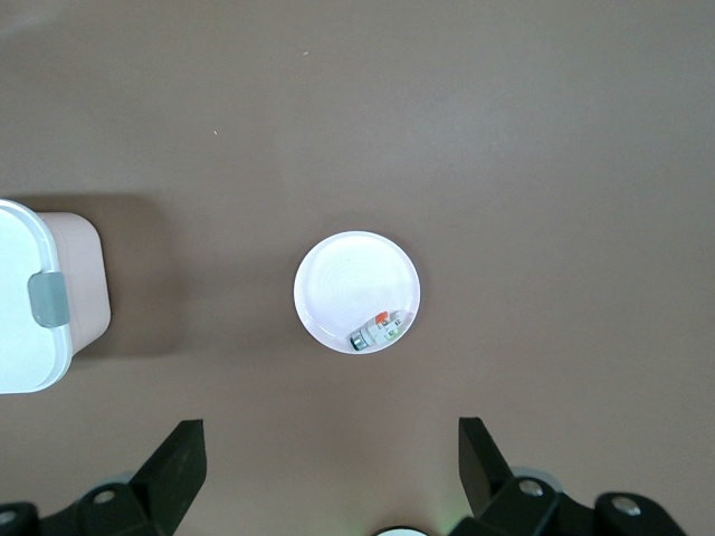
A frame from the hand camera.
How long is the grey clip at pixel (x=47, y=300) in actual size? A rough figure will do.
7 cm.
